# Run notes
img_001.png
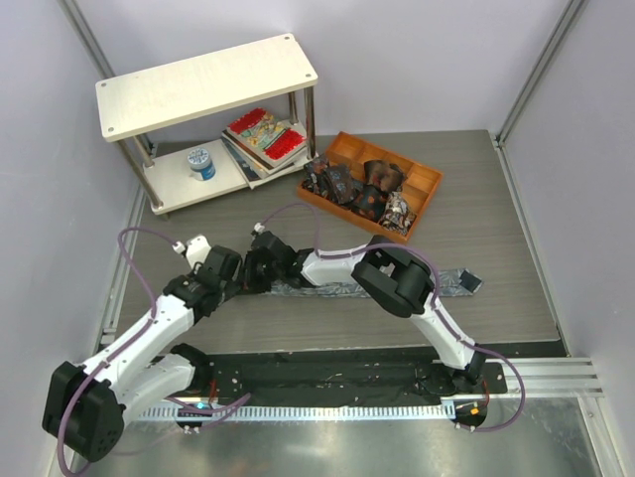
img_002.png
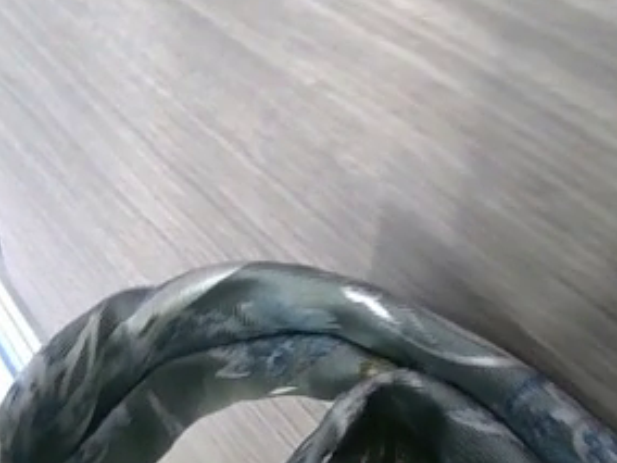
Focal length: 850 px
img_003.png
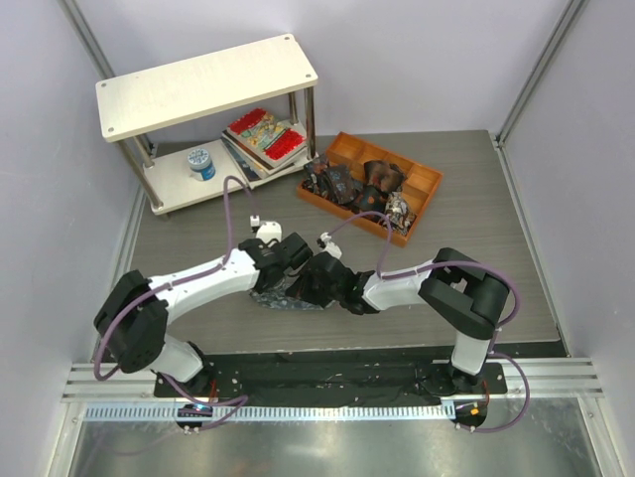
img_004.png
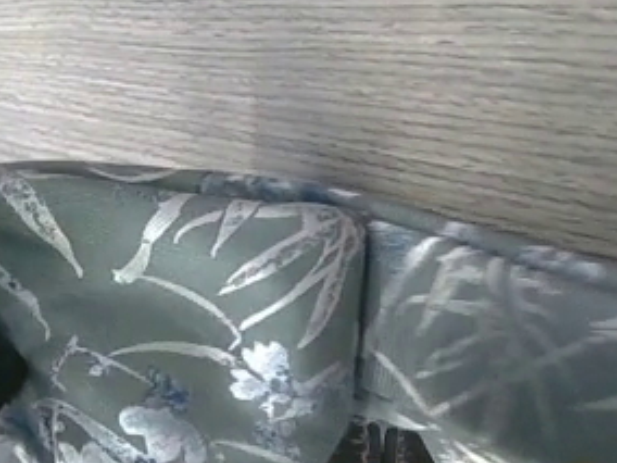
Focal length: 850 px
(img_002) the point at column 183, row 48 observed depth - 18.3 centimeters.
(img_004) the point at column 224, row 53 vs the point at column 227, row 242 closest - The point at column 227, row 242.
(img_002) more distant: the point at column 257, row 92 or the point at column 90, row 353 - The point at column 257, row 92.
